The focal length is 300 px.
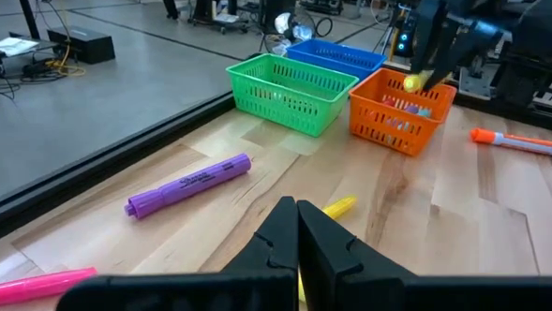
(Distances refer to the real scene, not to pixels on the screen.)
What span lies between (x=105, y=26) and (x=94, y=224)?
4.143 metres

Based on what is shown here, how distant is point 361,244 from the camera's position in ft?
0.233

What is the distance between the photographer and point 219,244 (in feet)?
0.763

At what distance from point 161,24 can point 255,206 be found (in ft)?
14.239

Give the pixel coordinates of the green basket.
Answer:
[291,89]

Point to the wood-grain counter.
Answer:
[456, 232]

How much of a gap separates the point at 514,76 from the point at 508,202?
29.4 centimetres

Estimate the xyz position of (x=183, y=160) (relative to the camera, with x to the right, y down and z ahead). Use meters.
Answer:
(-0.097, 0.005, 0.315)

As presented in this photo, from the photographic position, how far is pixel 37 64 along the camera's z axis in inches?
93.97

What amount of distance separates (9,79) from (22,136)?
925mm

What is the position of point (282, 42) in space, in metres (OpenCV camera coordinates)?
(0.065, -1.154, 3.115)

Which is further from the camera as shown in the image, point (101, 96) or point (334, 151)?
point (101, 96)

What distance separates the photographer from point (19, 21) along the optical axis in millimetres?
3217

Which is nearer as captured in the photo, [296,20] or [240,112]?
[240,112]

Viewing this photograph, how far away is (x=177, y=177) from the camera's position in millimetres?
292

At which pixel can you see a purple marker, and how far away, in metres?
[189, 184], 0.265 metres

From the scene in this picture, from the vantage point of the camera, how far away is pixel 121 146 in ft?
0.965

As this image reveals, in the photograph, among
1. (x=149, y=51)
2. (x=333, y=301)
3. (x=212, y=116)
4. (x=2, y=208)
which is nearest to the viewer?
(x=333, y=301)

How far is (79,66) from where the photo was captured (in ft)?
8.468

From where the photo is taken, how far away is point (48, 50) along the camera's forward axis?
254.4 cm
